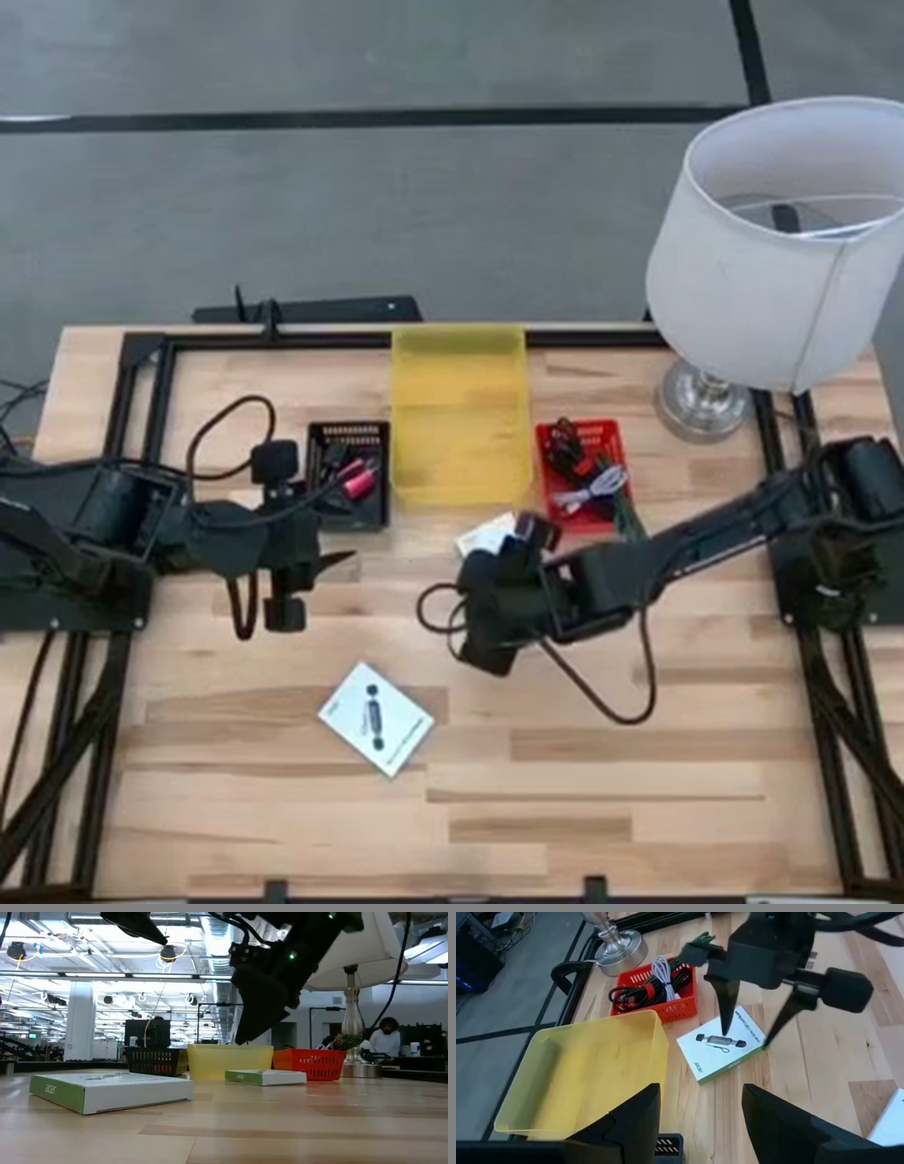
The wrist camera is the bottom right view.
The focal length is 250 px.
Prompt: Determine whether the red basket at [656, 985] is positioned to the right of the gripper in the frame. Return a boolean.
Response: false

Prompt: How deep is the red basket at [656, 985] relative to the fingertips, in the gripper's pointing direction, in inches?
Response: 14.2 inches

